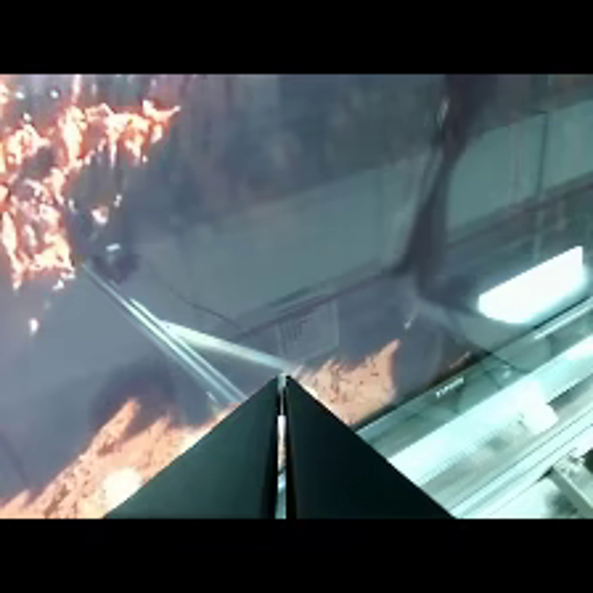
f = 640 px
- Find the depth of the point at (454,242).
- 43.6 centimeters
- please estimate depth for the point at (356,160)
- 36.3 centimeters
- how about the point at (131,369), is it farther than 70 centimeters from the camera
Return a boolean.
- false
